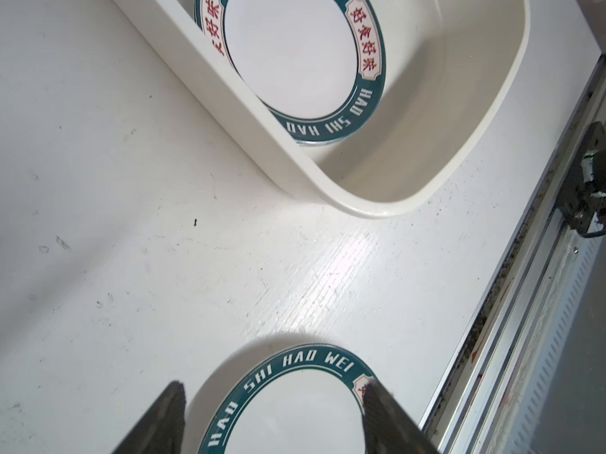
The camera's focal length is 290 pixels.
(1) How far in the gripper's pointing direction does the loose plate at (287, 440) lie beyond the fingertips? Report lengths in mm. Use a full sentence.
Solution: In the gripper's forward direction, the gap from the tips to the loose plate at (287, 440) measures 77 millimetres.
(2) Which way and how far, horizontally and vertically, to line the fingers up with the loose plate at (287, 440)? Report lengths in mm. Use a full sentence.
Solution: Getting the TCP in line with the loose plate at (287, 440) takes 13 millimetres to the right and 164 millimetres down.
